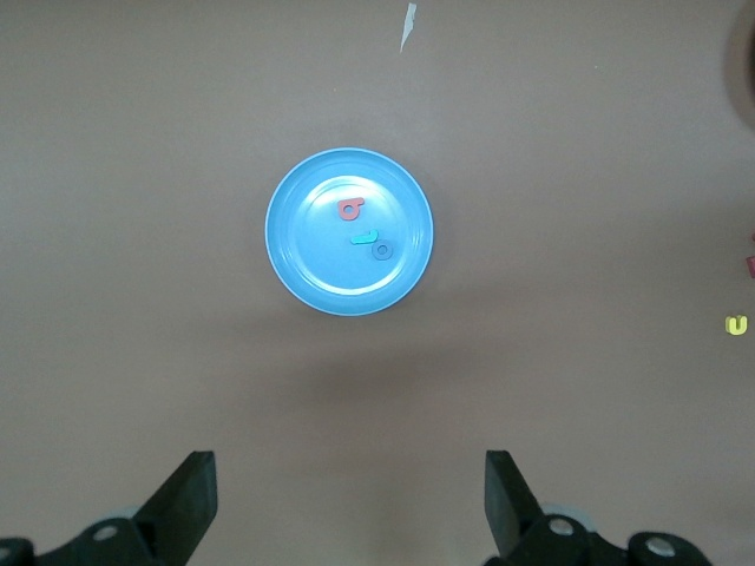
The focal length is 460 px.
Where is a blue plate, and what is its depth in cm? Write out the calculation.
Location: (349, 218)
Endpoints: (349, 147), (349, 315)
Span in the image = 315 - 147 = 168 px
True span ~ 19.6 cm
Depth = focal length * true span / span in the image = 460 * 19.6 / 168 = 53.7 cm
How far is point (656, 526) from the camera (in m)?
0.642
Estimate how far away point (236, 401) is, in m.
0.592
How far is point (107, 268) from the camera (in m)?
0.558
